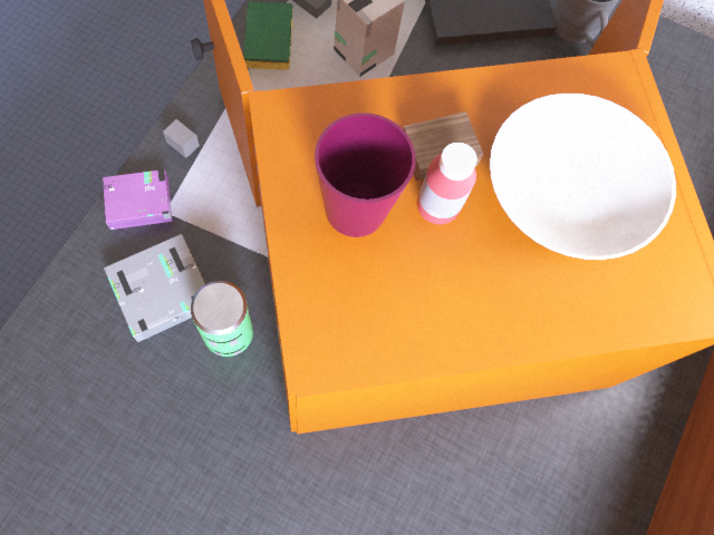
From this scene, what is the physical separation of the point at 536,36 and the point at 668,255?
1.814ft

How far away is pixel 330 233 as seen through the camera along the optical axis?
665 mm

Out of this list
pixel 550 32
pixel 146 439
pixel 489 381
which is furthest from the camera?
pixel 550 32

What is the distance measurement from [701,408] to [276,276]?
599 mm

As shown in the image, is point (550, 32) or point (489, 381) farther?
point (550, 32)

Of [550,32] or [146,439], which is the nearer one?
[146,439]

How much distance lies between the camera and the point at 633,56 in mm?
764

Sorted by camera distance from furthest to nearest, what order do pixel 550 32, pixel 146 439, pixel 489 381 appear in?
pixel 550 32
pixel 146 439
pixel 489 381

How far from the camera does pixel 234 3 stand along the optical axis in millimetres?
1872

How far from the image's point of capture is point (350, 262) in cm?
65.7

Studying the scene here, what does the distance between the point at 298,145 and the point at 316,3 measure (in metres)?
0.478

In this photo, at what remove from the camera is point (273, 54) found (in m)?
1.036

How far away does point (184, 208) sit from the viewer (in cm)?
96.6

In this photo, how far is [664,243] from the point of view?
2.263 ft

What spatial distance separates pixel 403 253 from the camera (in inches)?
26.15

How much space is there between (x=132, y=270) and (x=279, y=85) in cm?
36.5

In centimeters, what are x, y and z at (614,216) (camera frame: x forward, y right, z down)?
(69.0, 25.0, -5.0)

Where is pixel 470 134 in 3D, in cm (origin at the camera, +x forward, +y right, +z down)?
(68.6, 11.1, -13.1)

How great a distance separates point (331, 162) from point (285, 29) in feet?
1.670

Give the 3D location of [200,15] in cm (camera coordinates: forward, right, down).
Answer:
(185.1, -42.5, -68.4)

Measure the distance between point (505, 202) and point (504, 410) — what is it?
1.147 feet

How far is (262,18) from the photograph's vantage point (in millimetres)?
1057
